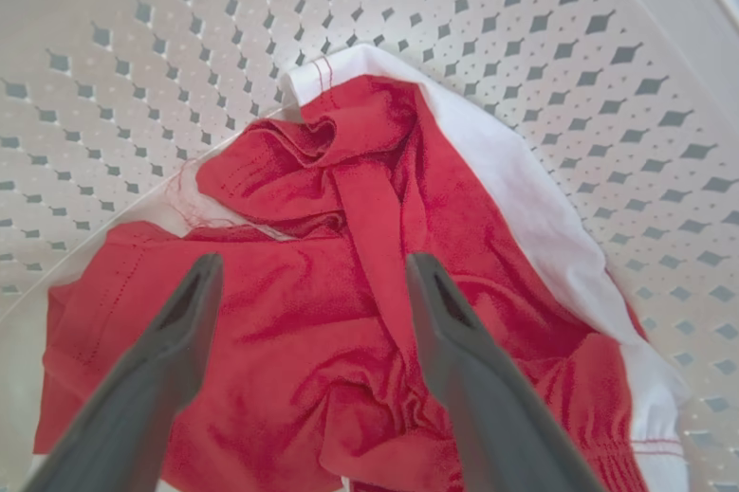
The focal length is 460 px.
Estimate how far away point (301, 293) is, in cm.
19.2
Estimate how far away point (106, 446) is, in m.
0.064
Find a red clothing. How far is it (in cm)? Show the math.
Pixel: (293, 344)
Opposite edges: (343, 481), (444, 86)
Apparent span = sqrt((444 - 343)^2 + (481 - 86)^2) = 408 px
Actual span ≈ 16.0 cm
Depth = focal length * actual span / apparent span = 460 * 16.0 / 408 = 18.0 cm
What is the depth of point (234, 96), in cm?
18.6
